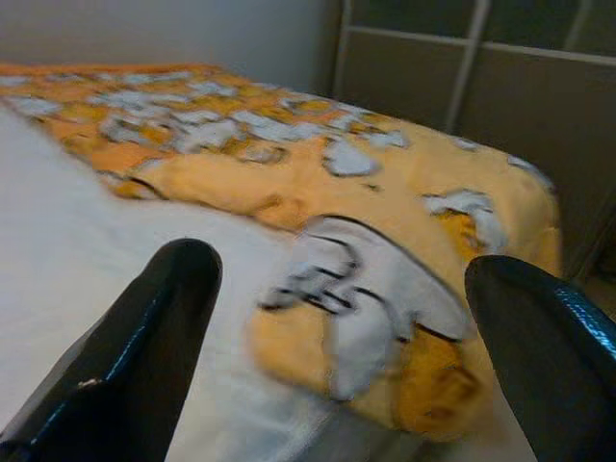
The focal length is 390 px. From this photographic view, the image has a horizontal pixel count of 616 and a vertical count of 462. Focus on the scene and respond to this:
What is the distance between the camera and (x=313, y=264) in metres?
0.44

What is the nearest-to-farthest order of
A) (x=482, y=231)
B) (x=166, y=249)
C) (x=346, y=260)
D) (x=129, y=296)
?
(x=129, y=296), (x=166, y=249), (x=346, y=260), (x=482, y=231)

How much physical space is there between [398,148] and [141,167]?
19.76 inches

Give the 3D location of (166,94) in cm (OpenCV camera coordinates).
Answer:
(-39.7, -37.6, 107.6)

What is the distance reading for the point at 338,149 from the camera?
0.58m

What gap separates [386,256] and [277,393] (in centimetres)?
19.5

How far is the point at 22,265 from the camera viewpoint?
408 mm

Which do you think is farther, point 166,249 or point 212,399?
point 212,399

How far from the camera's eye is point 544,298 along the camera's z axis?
75 mm

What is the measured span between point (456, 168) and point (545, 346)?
2.507 feet

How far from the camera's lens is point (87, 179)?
0.59 meters

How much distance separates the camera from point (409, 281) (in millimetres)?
451

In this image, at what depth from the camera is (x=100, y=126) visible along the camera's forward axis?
2.494 ft

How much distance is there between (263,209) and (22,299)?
11.08 inches

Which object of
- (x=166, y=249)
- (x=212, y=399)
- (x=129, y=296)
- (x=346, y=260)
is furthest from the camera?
(x=346, y=260)

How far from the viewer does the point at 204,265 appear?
3.70 inches

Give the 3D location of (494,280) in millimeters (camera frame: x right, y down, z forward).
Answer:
(43, 11, 91)

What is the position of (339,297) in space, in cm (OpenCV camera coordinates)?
(3.0, 7.0, 41.5)

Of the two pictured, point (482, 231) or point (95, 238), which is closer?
point (95, 238)

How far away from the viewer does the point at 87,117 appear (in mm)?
825

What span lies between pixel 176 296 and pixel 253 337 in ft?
0.98

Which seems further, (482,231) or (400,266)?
(482,231)
